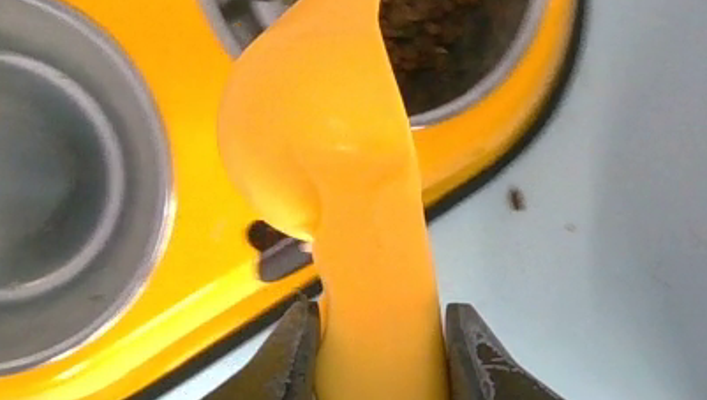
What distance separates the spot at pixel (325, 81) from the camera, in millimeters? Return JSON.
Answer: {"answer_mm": 168}
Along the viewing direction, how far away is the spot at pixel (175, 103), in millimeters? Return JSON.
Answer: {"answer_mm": 277}
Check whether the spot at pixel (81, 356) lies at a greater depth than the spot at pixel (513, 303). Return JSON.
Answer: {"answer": false}
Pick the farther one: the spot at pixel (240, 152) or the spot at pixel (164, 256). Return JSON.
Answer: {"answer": "spot at pixel (164, 256)"}
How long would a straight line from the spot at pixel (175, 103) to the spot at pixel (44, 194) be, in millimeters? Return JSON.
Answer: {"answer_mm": 76}
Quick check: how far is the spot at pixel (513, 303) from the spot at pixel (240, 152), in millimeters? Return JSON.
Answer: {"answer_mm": 215}
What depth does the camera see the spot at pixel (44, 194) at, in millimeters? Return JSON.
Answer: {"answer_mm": 310}
